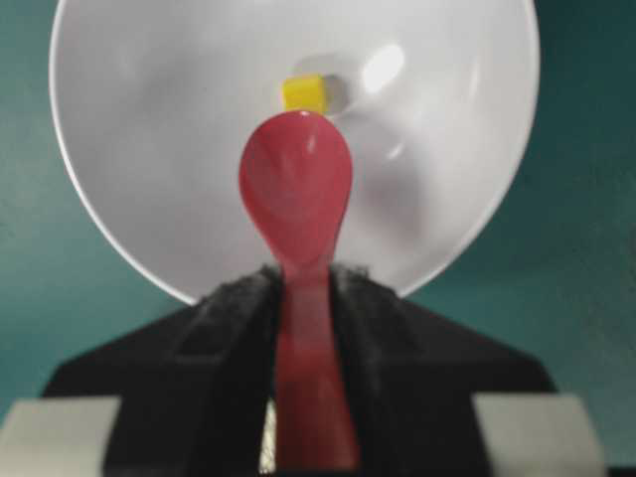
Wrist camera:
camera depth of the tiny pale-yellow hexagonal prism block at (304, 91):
21.5 centimetres
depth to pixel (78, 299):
29.2 centimetres
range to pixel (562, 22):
22.3 centimetres
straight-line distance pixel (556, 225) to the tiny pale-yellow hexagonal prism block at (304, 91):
10.6 centimetres
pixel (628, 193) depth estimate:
23.2 centimetres
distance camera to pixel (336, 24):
22.1 centimetres
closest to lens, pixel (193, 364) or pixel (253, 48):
pixel (193, 364)
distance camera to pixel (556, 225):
24.0 centimetres
